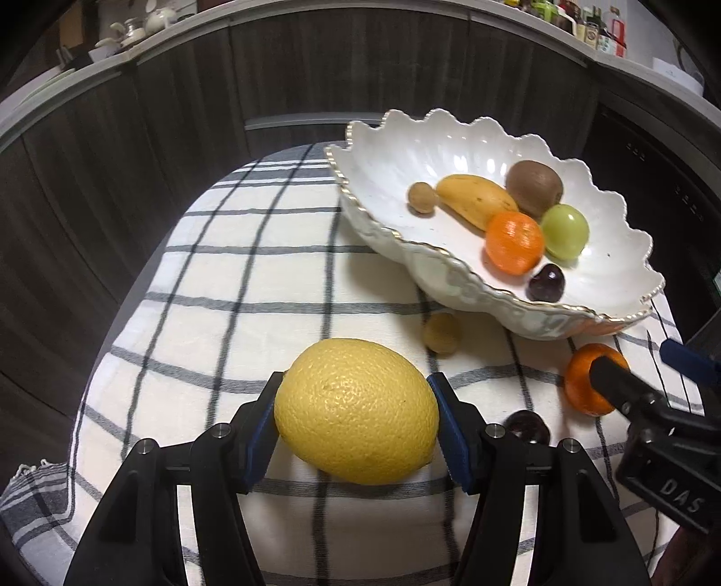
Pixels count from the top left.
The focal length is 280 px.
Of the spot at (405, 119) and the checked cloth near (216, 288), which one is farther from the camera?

spot at (405, 119)

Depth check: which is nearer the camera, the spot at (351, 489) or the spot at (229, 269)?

spot at (351, 489)

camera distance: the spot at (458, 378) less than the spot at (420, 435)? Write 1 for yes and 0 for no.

0

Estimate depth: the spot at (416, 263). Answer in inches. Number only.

4.8

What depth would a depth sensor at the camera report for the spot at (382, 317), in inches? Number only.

6.8

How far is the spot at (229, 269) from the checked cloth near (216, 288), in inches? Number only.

0.8

